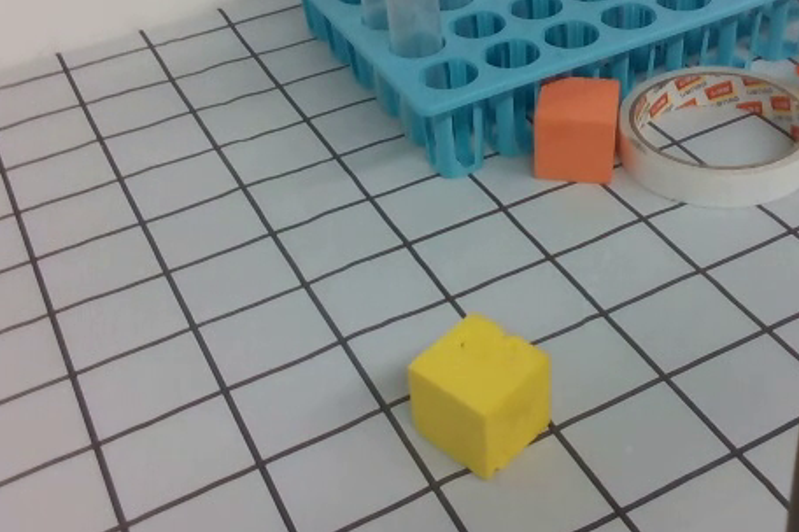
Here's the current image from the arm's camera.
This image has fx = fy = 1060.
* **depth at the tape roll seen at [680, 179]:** 18.8 inches
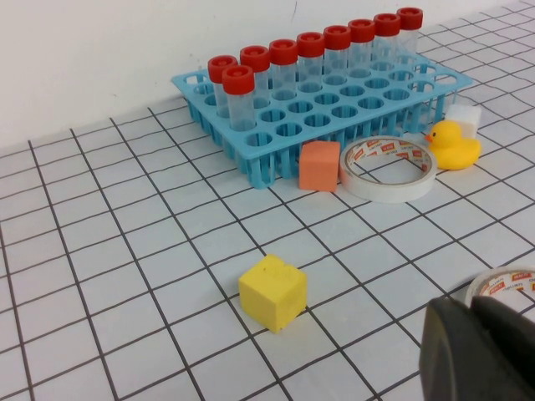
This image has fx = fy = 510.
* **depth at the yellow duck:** 19.8 inches
